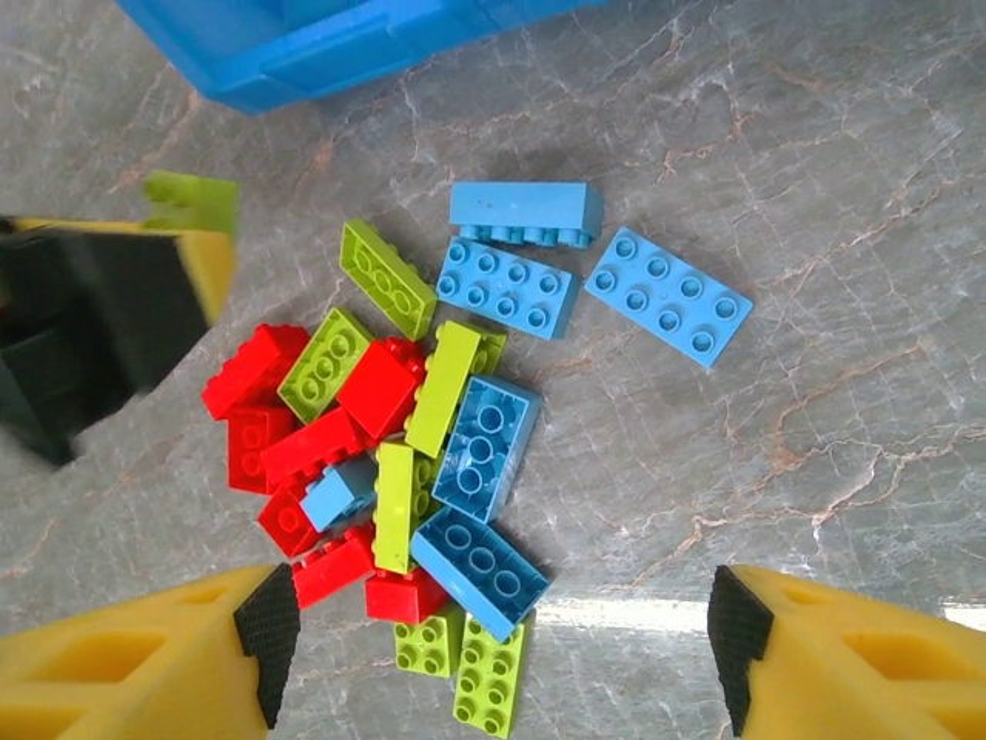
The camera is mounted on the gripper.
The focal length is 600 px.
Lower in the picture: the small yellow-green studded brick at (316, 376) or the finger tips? In the picture, the finger tips appear lower than the small yellow-green studded brick at (316, 376).
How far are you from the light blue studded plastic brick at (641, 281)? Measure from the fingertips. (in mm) 186 millimeters.
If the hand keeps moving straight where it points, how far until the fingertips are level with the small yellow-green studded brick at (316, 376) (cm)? Looks like 23.3 centimeters.
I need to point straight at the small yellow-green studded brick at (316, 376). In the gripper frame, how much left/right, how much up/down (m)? Move the gripper 0.103 meters to the left and 0.082 meters down.
